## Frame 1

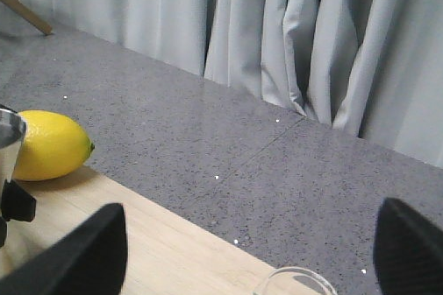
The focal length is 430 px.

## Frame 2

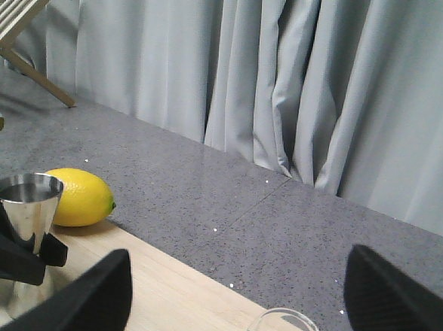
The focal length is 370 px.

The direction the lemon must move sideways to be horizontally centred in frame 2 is right.
